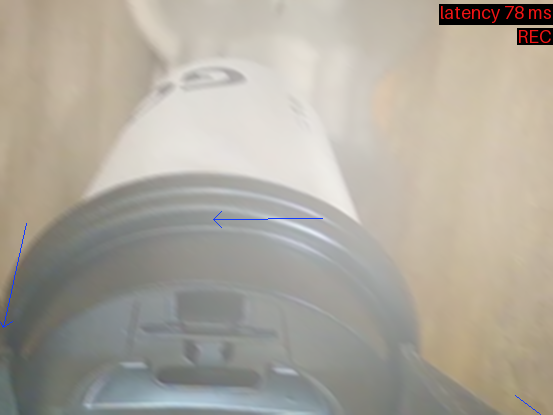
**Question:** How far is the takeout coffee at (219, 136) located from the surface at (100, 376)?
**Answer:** 6.0 cm

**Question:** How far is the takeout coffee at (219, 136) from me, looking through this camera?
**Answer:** 16.4 cm

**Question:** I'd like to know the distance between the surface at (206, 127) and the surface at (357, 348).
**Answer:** 6.6 cm

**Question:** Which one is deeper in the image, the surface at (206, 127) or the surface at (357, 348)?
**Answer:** the surface at (206, 127)

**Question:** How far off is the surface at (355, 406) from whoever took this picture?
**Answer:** 13.4 cm

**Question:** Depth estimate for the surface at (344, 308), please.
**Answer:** 12.9 cm

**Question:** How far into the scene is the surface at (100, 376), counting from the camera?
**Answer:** 12.9 cm

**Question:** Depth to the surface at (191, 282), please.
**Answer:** 12.2 cm

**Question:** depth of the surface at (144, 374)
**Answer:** 13.0 cm

